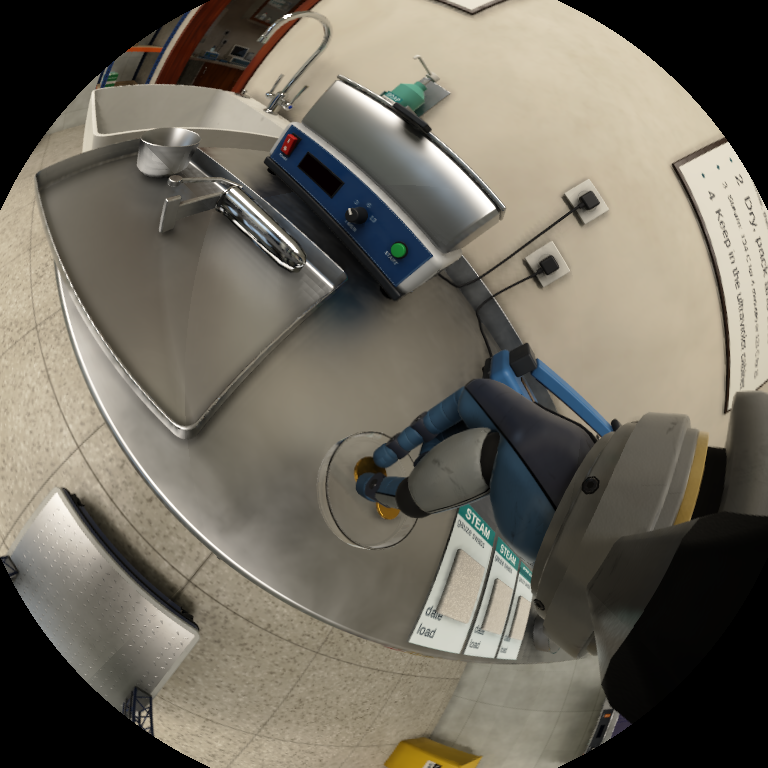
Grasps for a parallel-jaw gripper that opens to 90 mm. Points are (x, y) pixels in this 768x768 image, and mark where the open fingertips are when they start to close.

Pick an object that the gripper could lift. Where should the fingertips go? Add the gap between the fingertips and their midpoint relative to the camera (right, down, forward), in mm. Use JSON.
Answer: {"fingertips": [[147, 222], [187, 232]], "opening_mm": 41, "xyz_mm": [-173, -125, 122]}

